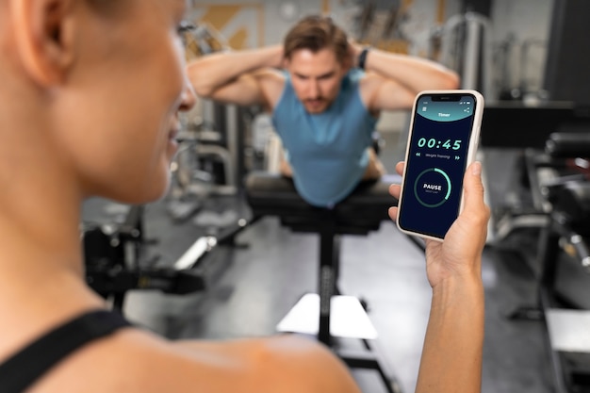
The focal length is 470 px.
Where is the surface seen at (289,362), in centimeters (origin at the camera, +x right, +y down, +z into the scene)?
(0, 10, 28)

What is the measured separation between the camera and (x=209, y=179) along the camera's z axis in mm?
4625

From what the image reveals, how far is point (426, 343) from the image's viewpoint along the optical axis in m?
0.55

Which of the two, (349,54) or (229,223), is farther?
(229,223)

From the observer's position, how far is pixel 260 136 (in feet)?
19.2

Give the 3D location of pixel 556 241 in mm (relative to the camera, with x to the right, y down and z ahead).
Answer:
(1295, 224, 2330)

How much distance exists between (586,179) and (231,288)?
195 cm

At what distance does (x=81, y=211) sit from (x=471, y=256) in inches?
16.7

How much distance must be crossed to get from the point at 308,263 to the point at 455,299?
8.40 feet

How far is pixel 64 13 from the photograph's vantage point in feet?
0.85

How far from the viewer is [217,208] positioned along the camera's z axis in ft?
14.3

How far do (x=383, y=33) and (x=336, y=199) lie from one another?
5.79 m

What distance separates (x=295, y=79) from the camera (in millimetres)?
1412

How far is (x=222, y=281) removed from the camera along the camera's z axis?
2.81 m

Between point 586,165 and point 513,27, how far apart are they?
4.92 metres

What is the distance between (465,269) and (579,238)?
163cm

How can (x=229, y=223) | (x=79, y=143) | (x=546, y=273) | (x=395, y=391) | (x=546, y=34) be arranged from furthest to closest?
(x=546, y=34) → (x=229, y=223) → (x=546, y=273) → (x=395, y=391) → (x=79, y=143)

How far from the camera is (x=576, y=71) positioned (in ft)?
10.7

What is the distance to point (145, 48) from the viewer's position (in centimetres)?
29

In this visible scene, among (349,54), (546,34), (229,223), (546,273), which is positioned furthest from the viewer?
(546,34)

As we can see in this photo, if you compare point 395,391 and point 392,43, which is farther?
point 392,43

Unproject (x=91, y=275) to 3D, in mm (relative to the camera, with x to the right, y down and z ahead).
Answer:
(-889, 347, 2061)

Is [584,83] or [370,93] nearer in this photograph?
[370,93]
